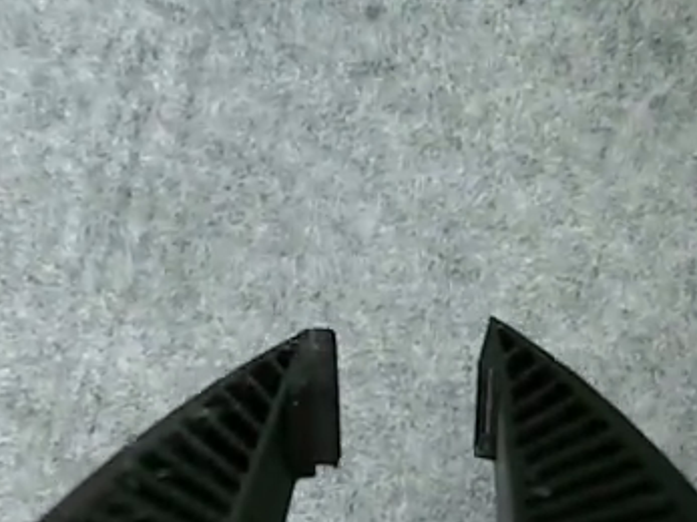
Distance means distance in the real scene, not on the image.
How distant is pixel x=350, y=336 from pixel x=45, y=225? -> 86 mm
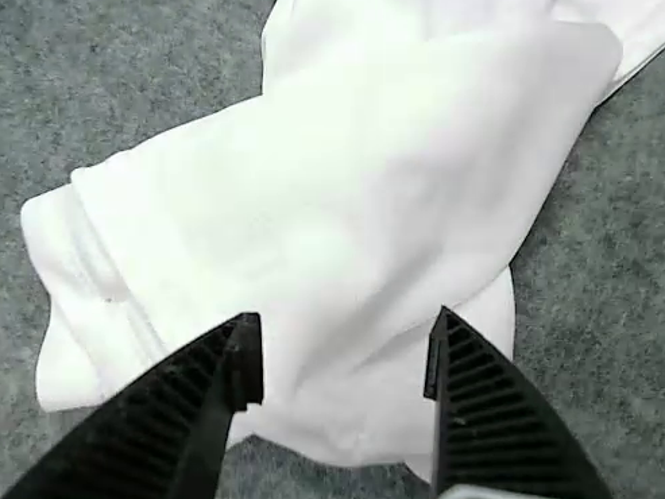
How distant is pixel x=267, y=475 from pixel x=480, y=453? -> 131 mm
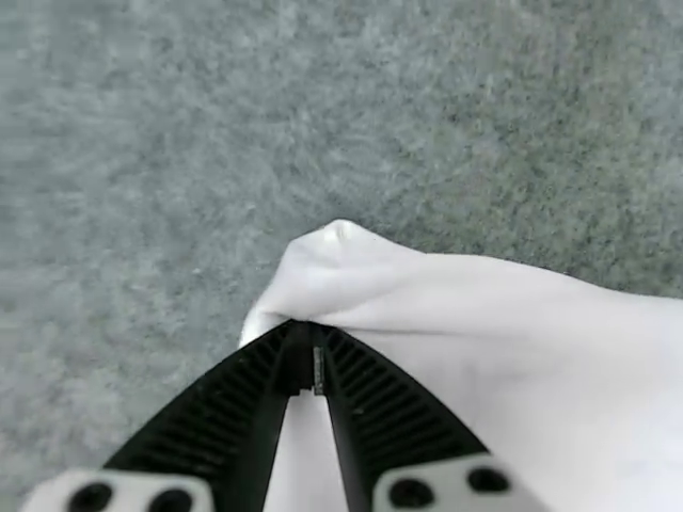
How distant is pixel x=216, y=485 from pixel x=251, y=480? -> 13 mm
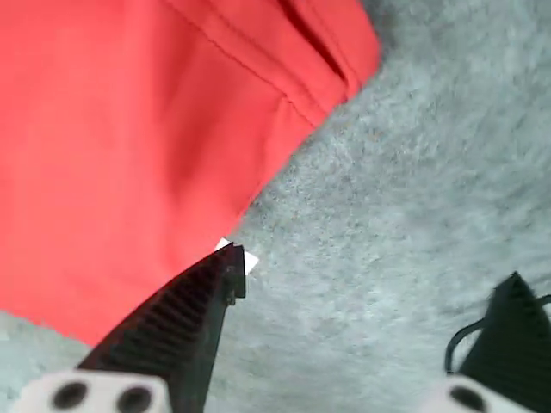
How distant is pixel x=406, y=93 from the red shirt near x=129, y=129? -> 105 mm
